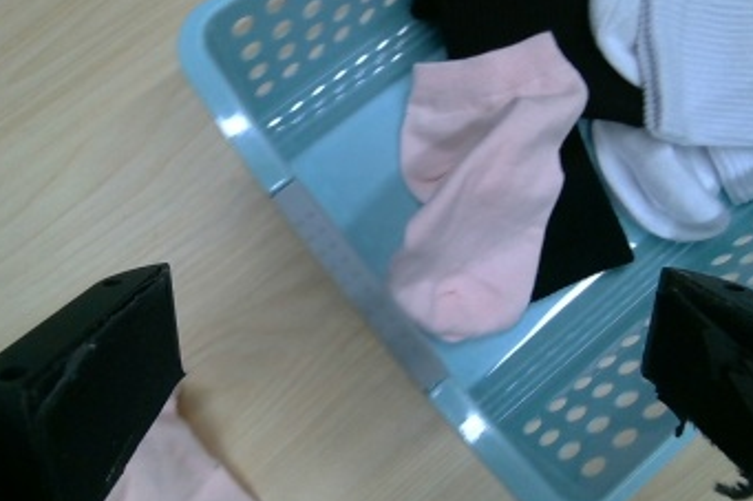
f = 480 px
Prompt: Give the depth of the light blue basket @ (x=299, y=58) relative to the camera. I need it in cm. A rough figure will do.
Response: Depth: 22 centimetres.

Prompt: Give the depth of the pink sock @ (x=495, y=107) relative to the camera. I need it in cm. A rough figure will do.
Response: Depth: 22 centimetres.

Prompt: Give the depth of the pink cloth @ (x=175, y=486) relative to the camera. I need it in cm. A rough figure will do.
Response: Depth: 22 centimetres.

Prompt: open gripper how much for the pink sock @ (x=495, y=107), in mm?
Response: My estimate is 72 millimetres.

